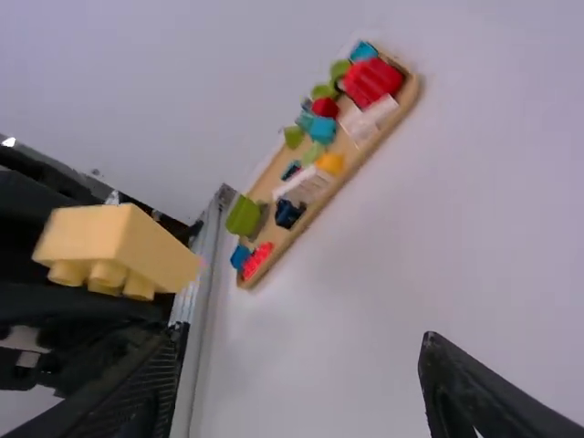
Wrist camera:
the spot at pixel x=44, y=111 z-depth:
29 inches
the spot at pixel x=172, y=176 depth (from camera):
33 inches
depth at the spot at pixel x=84, y=300:
5 inches
distance between the spot at pixel x=44, y=111 and the spot at pixel x=27, y=181:
30 inches
more distant: the spot at pixel x=385, y=180 or the spot at pixel x=134, y=189:
the spot at pixel x=134, y=189
the spot at pixel x=325, y=223 depth from viewpoint:
17 inches
camera range to the spot at pixel x=27, y=181:
6 inches
